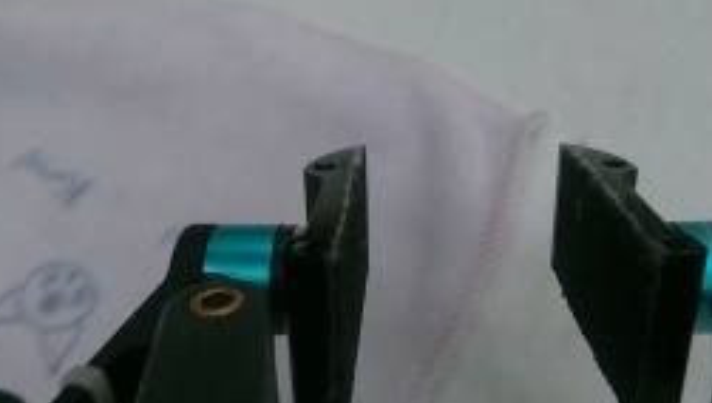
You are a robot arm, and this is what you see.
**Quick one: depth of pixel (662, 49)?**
Somewhere near 17.8 cm.

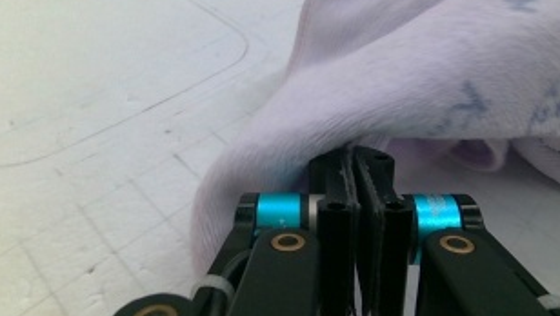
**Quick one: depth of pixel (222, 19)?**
Somewhere near 24.3 cm.

